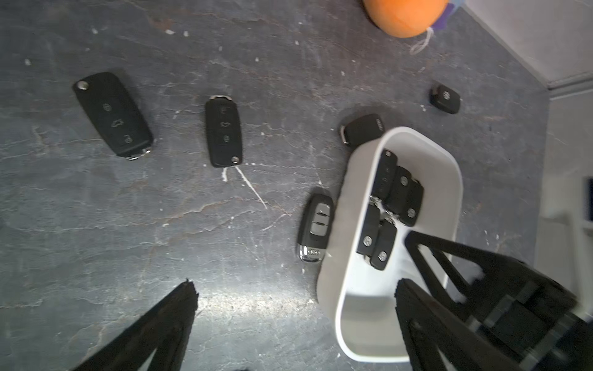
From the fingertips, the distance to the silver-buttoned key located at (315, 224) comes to 159 millimeters.
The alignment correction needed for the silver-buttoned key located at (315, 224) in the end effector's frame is 24 millimeters right and 74 millimeters down.
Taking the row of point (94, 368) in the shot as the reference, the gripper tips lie above it.
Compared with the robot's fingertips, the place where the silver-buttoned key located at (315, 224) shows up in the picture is higher.
